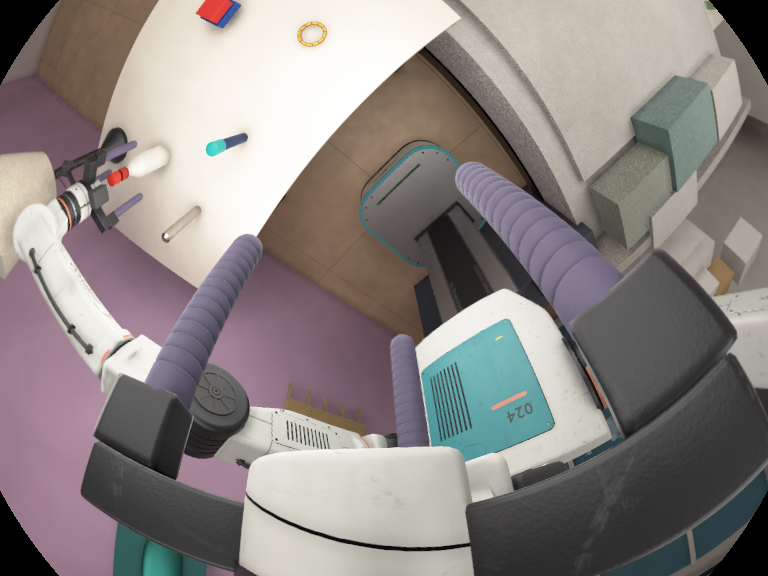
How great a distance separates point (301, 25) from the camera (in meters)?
0.289

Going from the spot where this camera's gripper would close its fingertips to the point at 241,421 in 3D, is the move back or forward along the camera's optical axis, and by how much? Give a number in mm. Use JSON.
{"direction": "forward", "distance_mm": 108}

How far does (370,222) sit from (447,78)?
0.730m

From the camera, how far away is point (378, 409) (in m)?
1.358

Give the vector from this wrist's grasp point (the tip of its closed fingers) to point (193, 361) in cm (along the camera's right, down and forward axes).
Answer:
(-5.3, 3.8, -7.6)

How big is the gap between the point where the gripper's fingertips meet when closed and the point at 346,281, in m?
1.527

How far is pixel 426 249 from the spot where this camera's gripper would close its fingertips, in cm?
95.6

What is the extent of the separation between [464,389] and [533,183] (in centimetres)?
112.1

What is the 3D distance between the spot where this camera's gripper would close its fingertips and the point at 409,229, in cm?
105.2

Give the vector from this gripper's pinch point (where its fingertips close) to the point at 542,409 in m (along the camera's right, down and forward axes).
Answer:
(0.206, 0.167, 0.122)

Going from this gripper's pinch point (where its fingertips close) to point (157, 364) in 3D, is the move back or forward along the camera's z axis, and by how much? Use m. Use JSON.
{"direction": "back", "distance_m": 0.085}

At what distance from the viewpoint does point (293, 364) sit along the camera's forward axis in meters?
1.152

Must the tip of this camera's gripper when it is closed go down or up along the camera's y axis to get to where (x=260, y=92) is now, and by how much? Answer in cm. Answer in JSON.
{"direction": "up", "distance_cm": 36.5}

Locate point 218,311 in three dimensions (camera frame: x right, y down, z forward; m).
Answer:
(-0.060, 0.009, 0.082)

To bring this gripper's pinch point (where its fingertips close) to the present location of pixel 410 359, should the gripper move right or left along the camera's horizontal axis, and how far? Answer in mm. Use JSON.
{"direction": "right", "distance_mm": 23}

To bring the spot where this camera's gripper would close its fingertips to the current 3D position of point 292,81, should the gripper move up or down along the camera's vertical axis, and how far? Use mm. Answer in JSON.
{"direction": "up", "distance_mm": 375}

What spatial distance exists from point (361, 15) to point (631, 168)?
3.354 ft

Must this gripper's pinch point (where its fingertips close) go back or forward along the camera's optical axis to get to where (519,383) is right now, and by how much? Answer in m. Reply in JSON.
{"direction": "forward", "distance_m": 0.166}

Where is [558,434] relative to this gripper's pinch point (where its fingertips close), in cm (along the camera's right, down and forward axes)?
(21.5, 19.0, 8.9)

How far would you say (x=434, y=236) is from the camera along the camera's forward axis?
107.3 cm
